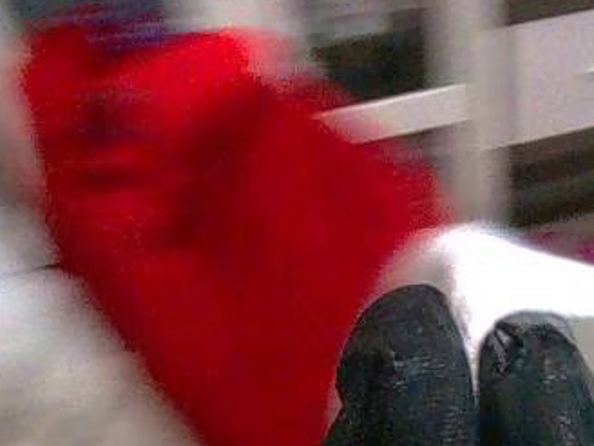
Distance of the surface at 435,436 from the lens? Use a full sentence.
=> In this image, the depth of the surface at 435,436 is roughly 63 mm.
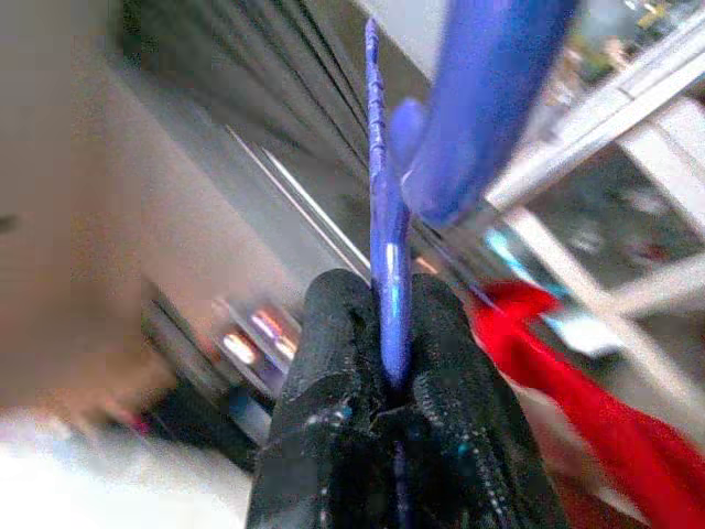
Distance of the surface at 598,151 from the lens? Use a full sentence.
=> In this image, the depth of the surface at 598,151 is roughly 894 mm.
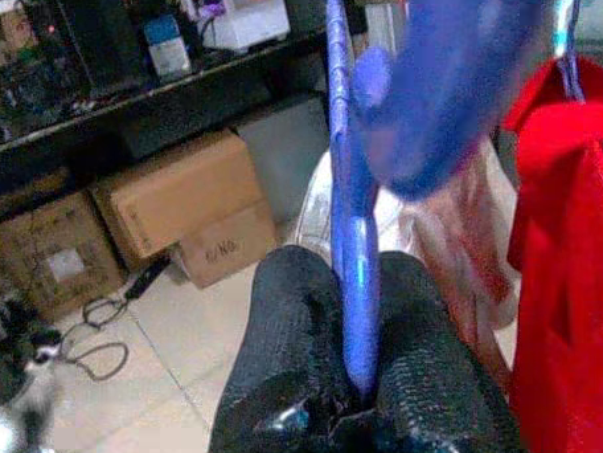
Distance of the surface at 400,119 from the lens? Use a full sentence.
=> In this image, the depth of the surface at 400,119 is roughly 62 mm.
